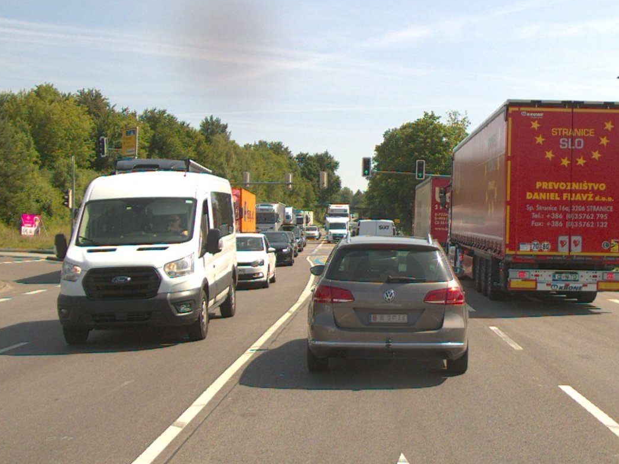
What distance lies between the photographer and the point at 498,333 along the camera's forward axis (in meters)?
14.3

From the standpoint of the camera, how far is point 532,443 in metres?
6.82

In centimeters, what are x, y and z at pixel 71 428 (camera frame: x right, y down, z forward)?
(-183, 146, 762)

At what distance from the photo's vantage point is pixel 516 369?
10627mm

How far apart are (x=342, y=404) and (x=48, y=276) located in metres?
28.6

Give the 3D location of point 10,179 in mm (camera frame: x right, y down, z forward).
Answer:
(-21685, -3642, 72008)

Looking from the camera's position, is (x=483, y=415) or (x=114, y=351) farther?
(x=114, y=351)

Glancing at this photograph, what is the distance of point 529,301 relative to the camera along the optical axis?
20896mm

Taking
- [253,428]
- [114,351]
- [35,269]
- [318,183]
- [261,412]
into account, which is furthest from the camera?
[318,183]

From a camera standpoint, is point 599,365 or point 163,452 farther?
point 599,365

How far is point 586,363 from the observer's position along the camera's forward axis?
432 inches

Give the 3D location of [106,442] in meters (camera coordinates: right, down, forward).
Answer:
(-1.48, 1.47, 7.16)

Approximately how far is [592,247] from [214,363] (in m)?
9.51

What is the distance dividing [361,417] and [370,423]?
32 centimetres

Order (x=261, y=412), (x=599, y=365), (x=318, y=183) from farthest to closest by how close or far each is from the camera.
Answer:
(x=318, y=183)
(x=599, y=365)
(x=261, y=412)

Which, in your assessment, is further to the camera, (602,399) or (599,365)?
(599,365)

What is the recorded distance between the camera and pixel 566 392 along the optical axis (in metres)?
9.02

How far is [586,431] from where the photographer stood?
23.8ft

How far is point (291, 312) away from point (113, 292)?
15.6ft

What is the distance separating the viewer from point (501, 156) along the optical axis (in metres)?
19.5

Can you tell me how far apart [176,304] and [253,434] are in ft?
22.0

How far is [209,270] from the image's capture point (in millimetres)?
14520

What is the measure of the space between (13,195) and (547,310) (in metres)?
58.8
